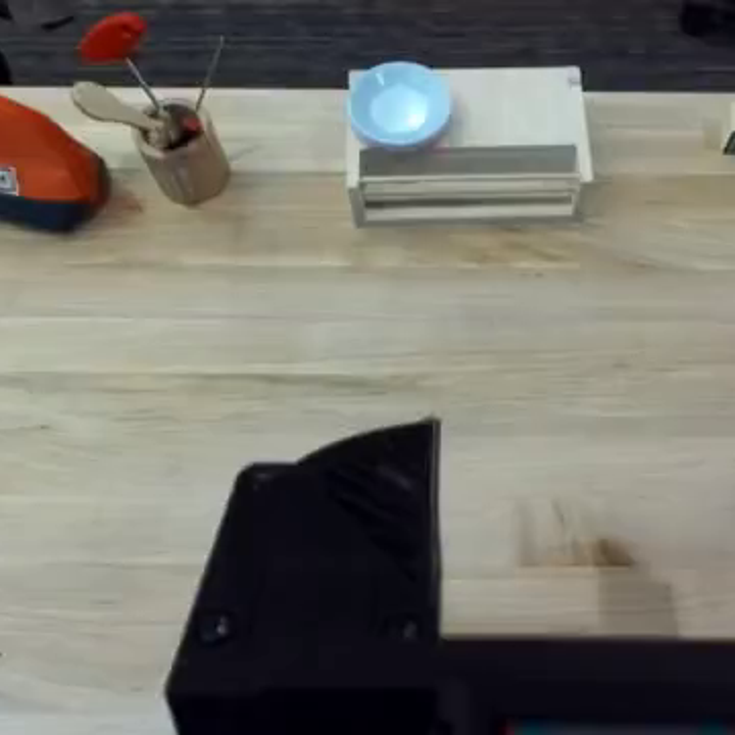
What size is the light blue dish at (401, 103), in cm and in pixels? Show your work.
Real size ≈ 7.9 cm
Opposite edges: (348, 105), (452, 105)
Apparent size = 452 − 348 = 104 px
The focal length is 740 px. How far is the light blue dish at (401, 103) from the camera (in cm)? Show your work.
Depth = focal length × real size / apparent size = 740 × 7.9 / 104 = 56.2 cm
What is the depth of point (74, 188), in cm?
57.4
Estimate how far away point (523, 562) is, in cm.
49.9
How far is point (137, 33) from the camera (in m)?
0.530
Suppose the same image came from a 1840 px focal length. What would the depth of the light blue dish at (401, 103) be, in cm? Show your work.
Depth = focal length × real size / apparent size = 1840 × 7.9 / 104 = 139.8 cm
